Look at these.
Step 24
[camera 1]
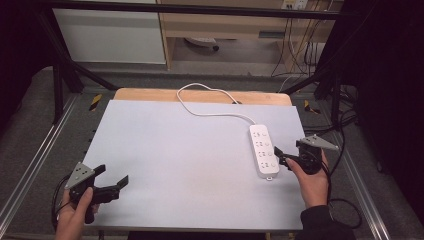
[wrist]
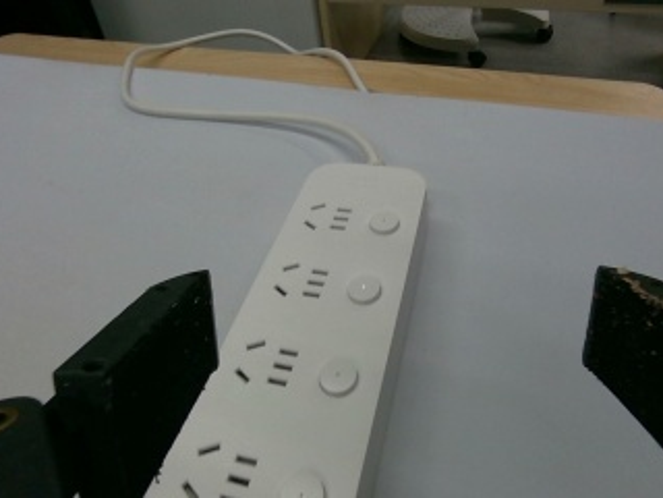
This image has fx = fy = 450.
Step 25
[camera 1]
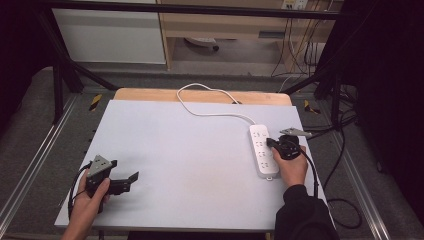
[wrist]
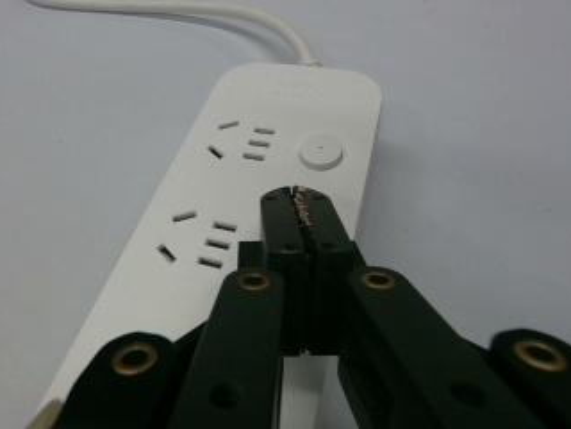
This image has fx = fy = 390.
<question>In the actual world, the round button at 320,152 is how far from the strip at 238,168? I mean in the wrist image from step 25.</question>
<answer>1.1 inches</answer>
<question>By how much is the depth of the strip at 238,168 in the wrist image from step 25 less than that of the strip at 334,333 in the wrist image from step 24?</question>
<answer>2.1 inches</answer>
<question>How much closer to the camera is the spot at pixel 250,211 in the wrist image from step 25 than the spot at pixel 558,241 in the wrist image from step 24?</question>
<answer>4.7 inches</answer>
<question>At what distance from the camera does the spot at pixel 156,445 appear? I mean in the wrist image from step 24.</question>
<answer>2.9 inches</answer>
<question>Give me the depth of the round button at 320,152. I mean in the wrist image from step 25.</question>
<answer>5.1 inches</answer>
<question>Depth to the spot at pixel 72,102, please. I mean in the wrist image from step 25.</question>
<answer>8.3 inches</answer>
